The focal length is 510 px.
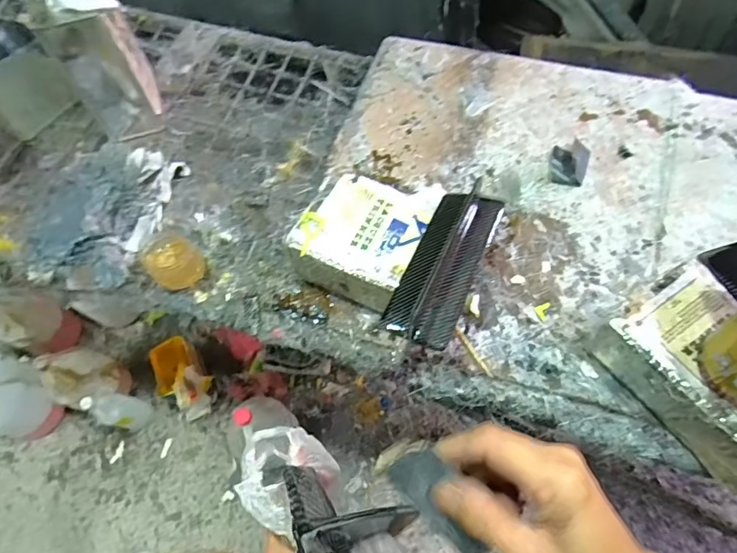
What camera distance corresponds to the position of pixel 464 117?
3.052 feet

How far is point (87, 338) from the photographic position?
1.599 meters

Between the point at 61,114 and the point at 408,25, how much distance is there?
0.999 meters

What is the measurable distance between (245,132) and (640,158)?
0.712 meters

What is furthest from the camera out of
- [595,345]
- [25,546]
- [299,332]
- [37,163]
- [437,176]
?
[25,546]

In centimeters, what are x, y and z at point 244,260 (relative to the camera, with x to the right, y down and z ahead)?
(-20.3, -2.7, 86.5)

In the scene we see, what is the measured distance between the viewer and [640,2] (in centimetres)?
167.9

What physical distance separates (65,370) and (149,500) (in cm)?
40.5

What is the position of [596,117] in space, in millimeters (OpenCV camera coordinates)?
(401, -279, 873)

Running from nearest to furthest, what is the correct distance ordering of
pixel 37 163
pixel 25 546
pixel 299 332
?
pixel 299 332 < pixel 37 163 < pixel 25 546

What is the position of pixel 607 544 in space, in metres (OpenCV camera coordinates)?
(0.117, 0.131, 0.242)

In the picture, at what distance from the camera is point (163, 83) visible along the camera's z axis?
1055mm

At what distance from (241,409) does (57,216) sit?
57.7cm

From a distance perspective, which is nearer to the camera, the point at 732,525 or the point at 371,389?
the point at 732,525

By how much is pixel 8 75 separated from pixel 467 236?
0.889 metres

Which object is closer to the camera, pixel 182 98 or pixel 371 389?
pixel 182 98

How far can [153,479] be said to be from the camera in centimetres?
142.2

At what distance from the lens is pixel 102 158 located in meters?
0.970

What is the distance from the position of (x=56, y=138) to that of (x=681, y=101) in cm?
115.4

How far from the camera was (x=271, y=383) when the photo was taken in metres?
1.461

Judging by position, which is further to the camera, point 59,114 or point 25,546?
point 25,546

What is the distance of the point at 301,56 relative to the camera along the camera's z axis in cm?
105.2

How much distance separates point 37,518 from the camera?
1420 mm
